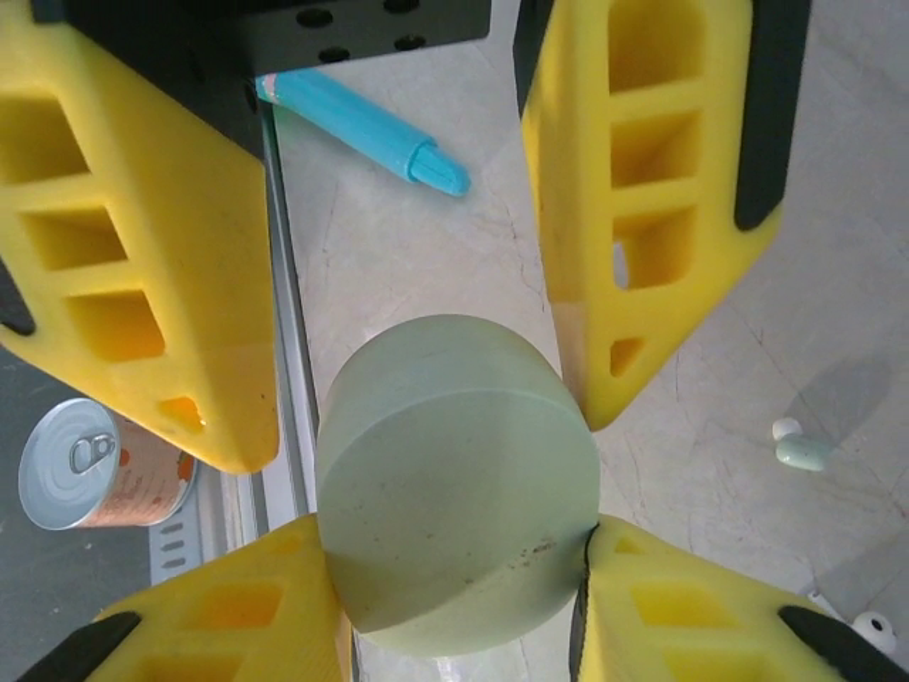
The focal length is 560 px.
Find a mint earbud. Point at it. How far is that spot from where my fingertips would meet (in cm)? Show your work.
Where the fingertips would meet: at (456, 553), depth ≈ 9.3 cm
Mint earbud: at (803, 449), depth ≈ 25.8 cm
Ahead = object depth - fingertip depth = 25.8 - 9.3 = 16.5 cm
Right of the fingertips ≈ 16.4 cm
Down from the fingertips ≈ 1.5 cm
Distance = √(ahead² + right² + down²) = √(16.5² + 16.4² + 1.5²) = 23.3 cm
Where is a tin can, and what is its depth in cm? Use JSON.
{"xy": [100, 485], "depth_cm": 31.1}
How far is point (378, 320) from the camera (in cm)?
35.8
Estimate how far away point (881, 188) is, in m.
0.29
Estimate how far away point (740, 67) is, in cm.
6.0
